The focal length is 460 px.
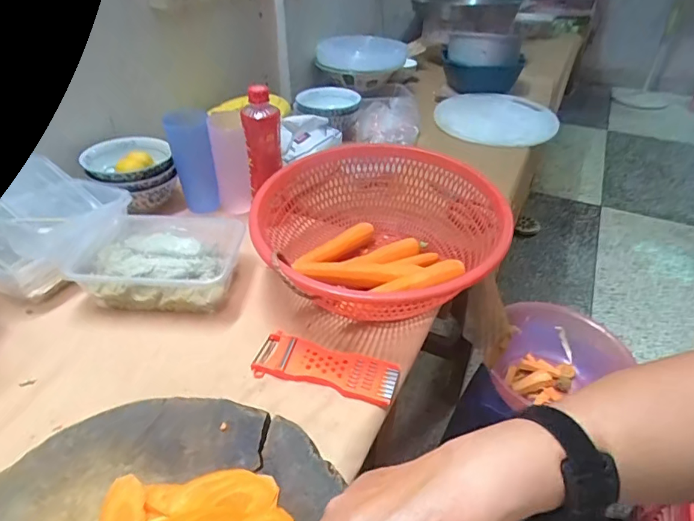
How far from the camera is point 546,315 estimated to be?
0.903 m

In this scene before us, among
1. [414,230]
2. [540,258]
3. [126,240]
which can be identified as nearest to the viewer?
[126,240]

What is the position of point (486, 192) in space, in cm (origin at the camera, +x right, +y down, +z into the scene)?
(20.5, -10.0, 67.5)

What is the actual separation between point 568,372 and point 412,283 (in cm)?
45.7

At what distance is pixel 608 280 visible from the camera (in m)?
2.025

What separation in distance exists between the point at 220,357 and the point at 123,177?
0.366 m

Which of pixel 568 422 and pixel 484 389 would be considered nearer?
pixel 568 422

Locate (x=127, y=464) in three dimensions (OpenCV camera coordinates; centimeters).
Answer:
(-19.9, 18.6, 41.9)

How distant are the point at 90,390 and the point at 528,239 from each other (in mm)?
2219

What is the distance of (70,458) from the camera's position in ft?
1.380

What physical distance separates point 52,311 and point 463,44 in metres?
1.206

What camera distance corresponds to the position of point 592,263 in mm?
2106

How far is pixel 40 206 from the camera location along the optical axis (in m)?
0.668

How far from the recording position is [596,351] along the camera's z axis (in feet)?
2.865

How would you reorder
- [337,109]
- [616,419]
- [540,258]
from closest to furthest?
[616,419] < [337,109] < [540,258]

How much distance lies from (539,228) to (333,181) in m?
1.965

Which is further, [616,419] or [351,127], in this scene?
[351,127]

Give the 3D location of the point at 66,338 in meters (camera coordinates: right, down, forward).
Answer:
(-0.357, 0.099, 0.587)

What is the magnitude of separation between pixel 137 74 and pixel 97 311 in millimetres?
450

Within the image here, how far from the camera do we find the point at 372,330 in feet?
2.005

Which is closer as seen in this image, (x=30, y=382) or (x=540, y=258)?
(x=30, y=382)

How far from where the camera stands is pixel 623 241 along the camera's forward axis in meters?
2.312

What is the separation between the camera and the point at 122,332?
59.8cm
